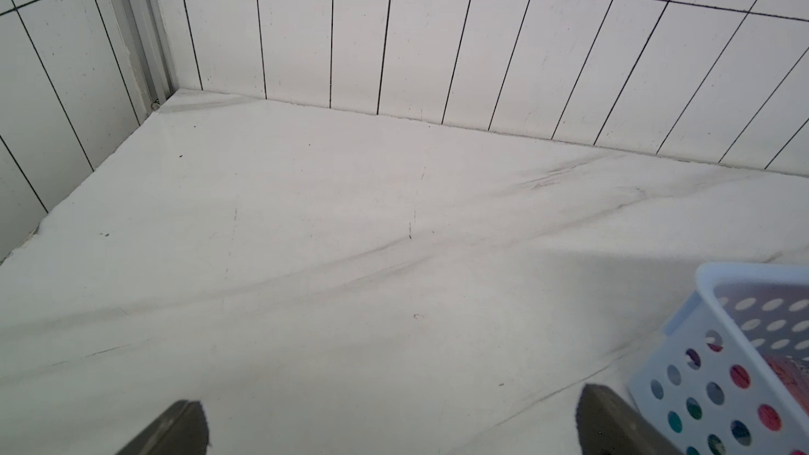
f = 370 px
Input: What forward advance puts the fingertips level with the basket seen at (x=712, y=396), in inches?
Output: 1.9 in
Input: Give the lateral move that would center the gripper on the basket seen at (x=712, y=396). (Unit: inches)
Output: right by 6.1 in
